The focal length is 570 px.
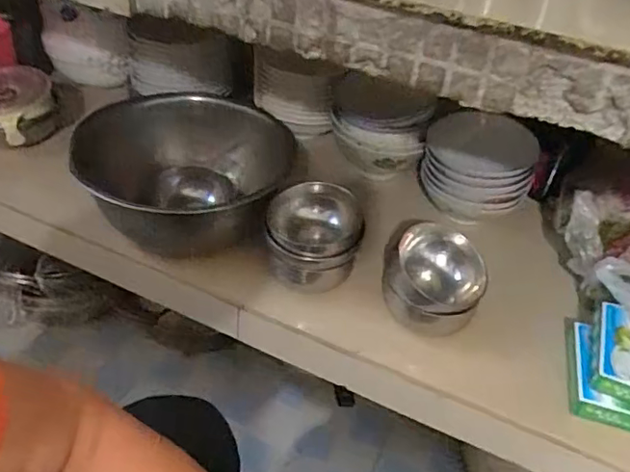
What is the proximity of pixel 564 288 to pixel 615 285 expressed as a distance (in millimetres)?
200

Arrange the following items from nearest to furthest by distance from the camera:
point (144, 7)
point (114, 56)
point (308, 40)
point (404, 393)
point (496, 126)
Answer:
1. point (308, 40)
2. point (144, 7)
3. point (404, 393)
4. point (496, 126)
5. point (114, 56)

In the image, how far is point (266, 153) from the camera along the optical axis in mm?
868

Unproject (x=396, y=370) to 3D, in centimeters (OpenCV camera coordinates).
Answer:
(9.2, 15.2, 65.0)

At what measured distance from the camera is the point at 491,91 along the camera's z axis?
444mm

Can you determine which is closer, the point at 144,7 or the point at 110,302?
the point at 144,7

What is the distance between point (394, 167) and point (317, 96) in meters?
0.163

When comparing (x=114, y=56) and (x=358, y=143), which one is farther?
(x=114, y=56)

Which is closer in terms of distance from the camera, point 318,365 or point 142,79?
point 318,365

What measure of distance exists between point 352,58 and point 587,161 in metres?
0.523

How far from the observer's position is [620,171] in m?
0.837

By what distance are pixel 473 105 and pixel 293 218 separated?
307 millimetres

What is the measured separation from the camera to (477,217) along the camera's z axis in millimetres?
846

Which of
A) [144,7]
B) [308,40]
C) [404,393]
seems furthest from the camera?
[404,393]

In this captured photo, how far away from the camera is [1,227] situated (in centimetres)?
83.6

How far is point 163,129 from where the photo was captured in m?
0.807

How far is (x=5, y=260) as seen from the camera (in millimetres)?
990

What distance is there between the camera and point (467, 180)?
30.81 inches

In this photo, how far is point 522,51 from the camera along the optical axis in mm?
416

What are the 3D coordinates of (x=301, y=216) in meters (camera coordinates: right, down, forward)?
(-0.017, -0.024, 0.707)

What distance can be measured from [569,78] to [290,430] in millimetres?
789

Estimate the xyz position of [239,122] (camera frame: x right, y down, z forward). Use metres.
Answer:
(-0.111, -0.166, 0.841)

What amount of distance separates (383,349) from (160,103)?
472 mm
